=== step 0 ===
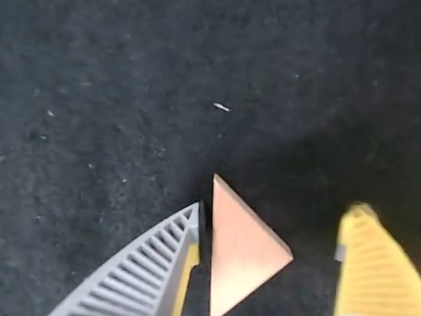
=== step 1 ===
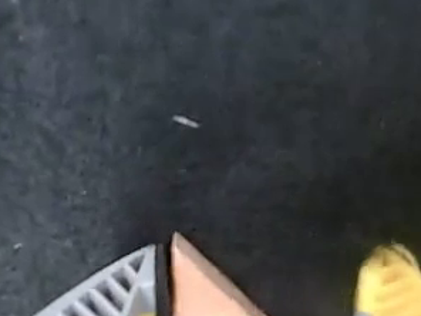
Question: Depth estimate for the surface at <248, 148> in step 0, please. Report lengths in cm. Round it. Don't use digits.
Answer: eleven centimetres

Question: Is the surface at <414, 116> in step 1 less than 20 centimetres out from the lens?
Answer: yes

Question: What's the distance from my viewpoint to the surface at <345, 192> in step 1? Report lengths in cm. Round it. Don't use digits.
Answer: eleven centimetres

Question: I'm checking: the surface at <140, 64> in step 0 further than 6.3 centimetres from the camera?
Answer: yes

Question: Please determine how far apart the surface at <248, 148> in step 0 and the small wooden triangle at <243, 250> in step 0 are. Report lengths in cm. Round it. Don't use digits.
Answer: three centimetres

